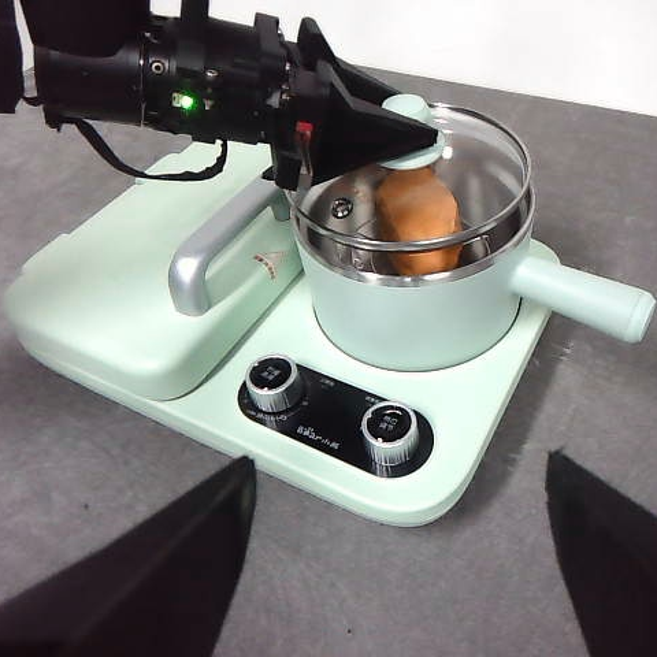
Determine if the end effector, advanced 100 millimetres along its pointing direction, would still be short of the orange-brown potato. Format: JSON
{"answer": true}
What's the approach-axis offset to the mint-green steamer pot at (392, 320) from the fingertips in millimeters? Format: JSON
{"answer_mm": 244}
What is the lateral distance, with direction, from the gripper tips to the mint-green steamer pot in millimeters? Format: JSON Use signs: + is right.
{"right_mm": -4}
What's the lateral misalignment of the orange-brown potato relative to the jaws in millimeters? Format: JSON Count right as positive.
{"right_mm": 11}
